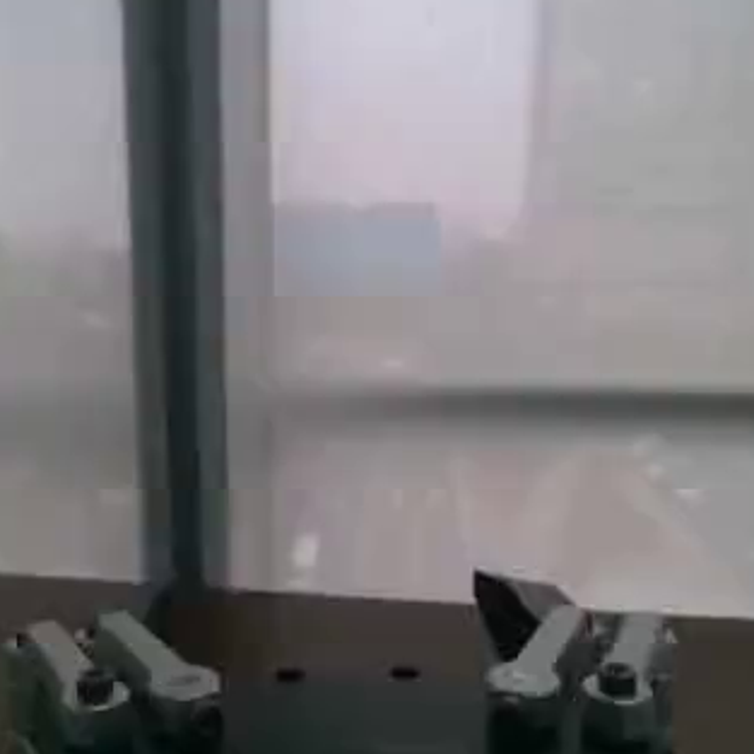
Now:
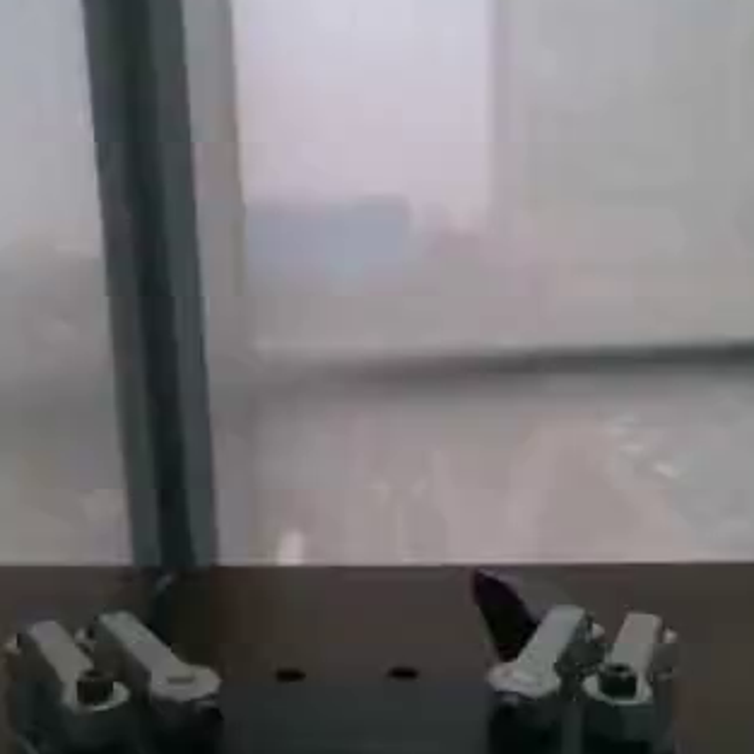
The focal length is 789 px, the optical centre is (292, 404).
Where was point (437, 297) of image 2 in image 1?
[461, 310]
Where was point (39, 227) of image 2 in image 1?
[69, 222]
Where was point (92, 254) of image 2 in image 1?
[119, 252]
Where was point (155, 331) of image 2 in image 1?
[178, 330]
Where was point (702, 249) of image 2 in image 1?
[735, 274]
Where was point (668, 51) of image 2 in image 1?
[712, 70]
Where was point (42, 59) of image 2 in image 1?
[77, 54]
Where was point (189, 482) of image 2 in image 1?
[205, 481]
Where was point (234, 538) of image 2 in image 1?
[248, 538]
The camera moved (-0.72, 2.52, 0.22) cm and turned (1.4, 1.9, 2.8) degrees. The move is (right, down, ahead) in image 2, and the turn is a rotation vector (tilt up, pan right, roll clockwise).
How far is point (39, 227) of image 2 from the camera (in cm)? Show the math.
Same point in image 1: (69, 222)
Lens distortion: small
With the camera's turn undone = (69, 222) rotated by (-1.4, -1.9, -2.8) degrees = (33, 252)
Disparity in y = 252 - 227 = 25 px
Pixels from centre = 252 - 404 = -152 px
Depth = (focal length × move down - pixels from centre × move ahead) / disparity = (789 × 2.52 - (-152) × 0.22) / 25 = (1988.28 - (-33.44)) / 25 = 2021.72 / 25 = 80.9 cm
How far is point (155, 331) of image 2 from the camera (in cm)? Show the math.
Same point in image 1: (178, 330)
Lens distortion: small
With the camera's turn undone = (178, 330) rotated by (-1.4, -1.9, -2.8) degrees = (148, 355)
Disparity in y = 355 - 331 = 24 px
Pixels from centre = 355 - 404 = -49 px
Depth = (focal length × move down - pixels from centre × move ahead) / disparity = (789 × 2.52 - (-49) × 0.22) / 24 = (1988.28 - (-10.78)) / 24 = 1999.06 / 24 = 83.3 cm
